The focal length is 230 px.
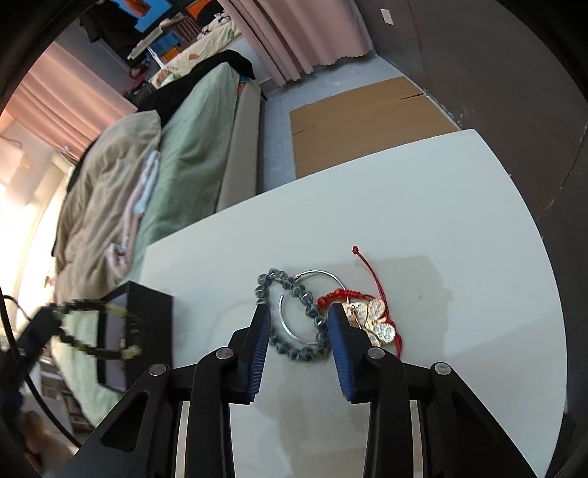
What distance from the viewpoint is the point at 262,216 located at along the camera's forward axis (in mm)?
206

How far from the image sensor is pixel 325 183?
0.187 metres

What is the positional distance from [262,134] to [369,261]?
117.4 centimetres

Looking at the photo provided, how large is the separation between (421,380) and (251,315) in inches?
5.32

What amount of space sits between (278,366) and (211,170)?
0.531 meters

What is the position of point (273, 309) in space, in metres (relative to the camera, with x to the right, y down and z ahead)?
(-0.018, 0.042, 0.166)

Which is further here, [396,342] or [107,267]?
[107,267]

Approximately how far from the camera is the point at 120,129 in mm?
436

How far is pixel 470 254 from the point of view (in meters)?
0.113

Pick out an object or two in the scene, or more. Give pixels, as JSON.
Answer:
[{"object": "grey-blue bead bracelet", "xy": [294, 355]}]

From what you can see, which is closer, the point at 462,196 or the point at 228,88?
the point at 462,196

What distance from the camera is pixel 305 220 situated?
0.182 meters

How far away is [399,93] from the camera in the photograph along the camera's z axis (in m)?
0.794

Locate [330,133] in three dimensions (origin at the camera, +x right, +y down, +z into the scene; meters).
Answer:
(0.141, -0.510, 0.868)

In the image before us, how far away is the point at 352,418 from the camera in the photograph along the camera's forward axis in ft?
0.365

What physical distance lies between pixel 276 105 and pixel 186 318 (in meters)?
1.379

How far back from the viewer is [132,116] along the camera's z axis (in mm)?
465

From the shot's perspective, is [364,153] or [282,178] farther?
[282,178]
